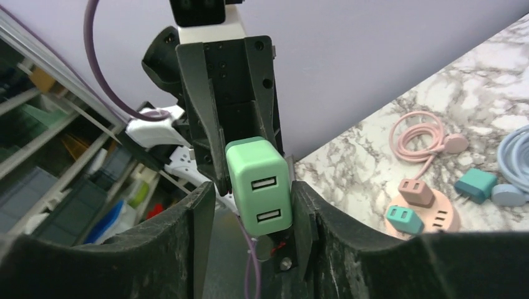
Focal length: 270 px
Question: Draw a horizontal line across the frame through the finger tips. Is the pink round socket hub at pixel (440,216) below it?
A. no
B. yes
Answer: B

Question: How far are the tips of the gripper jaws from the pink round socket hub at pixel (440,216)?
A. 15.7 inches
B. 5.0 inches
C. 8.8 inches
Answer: A

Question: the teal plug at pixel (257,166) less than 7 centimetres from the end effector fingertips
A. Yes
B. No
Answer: A

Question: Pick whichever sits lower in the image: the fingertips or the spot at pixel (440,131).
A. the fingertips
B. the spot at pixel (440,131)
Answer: A

